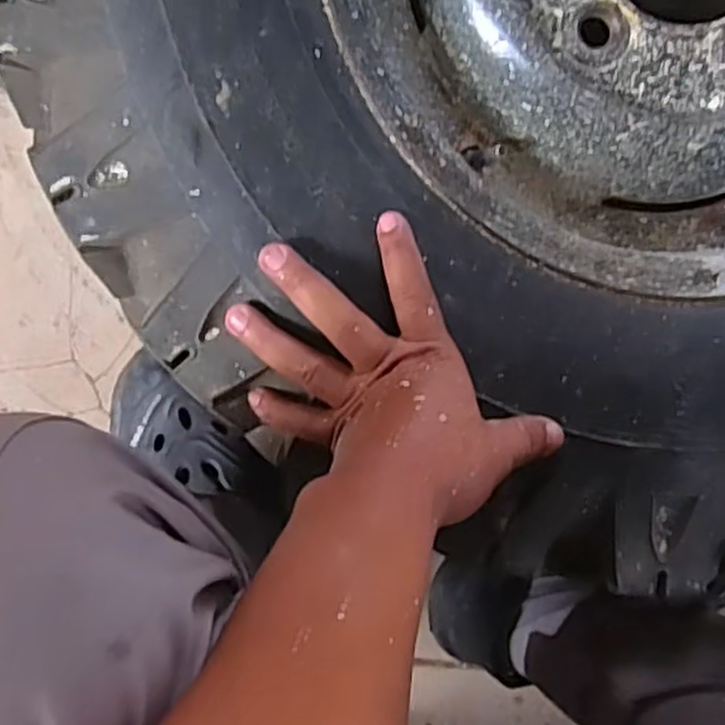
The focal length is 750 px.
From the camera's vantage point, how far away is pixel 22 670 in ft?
0.564

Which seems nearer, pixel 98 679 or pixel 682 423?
pixel 98 679

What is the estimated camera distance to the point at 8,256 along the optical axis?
58.2 cm

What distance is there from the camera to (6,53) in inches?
14.79

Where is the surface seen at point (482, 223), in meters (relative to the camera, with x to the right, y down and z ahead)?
(0.069, -0.079, 0.412)

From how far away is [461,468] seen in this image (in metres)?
0.323

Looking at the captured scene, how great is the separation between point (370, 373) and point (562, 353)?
0.108 metres

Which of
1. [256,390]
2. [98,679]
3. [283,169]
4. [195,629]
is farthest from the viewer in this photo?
[256,390]

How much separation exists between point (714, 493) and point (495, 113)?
10.03 inches

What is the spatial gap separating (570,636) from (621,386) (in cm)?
19.6

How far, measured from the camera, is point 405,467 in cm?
30.4

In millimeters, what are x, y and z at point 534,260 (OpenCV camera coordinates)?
(98, -58, 412)

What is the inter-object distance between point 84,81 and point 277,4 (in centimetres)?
10.4

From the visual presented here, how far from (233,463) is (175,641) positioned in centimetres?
33.9

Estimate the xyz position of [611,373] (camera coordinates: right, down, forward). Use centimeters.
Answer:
(13.7, 0.5, 39.9)

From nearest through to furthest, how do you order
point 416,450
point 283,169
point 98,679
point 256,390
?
point 98,679
point 416,450
point 283,169
point 256,390

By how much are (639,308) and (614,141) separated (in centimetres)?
10.1

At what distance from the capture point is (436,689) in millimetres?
650

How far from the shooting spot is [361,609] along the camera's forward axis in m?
0.237

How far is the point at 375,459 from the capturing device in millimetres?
312

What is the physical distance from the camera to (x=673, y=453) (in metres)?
0.403

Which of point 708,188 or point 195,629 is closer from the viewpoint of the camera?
point 195,629

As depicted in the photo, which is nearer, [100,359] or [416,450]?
[416,450]
